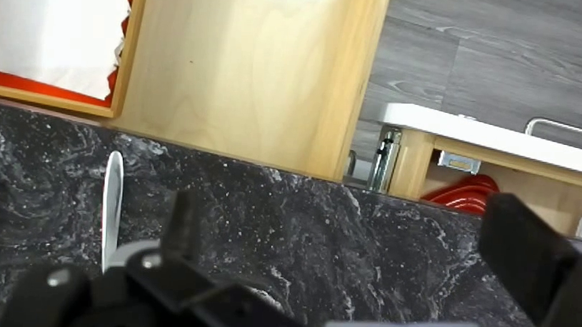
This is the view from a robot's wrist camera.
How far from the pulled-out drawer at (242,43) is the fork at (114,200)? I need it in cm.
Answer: 23.1
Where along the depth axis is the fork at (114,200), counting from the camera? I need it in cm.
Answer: 36.2
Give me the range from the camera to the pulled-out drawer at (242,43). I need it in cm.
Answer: 52.4
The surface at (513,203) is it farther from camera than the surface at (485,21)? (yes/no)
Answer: No.
